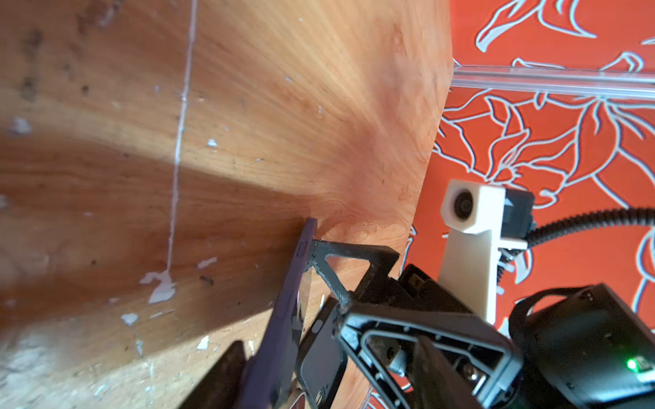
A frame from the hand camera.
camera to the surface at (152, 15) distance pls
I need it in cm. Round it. Its depth is about 8 cm.
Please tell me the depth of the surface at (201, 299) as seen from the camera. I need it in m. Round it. Around 0.13 m.
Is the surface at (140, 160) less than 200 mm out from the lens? yes
